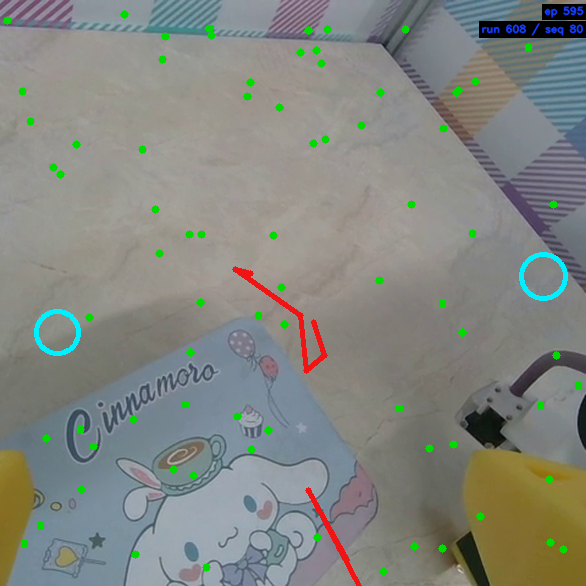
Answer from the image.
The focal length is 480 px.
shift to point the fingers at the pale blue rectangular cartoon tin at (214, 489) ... 1.4 centimetres left and 10.6 centimetres down
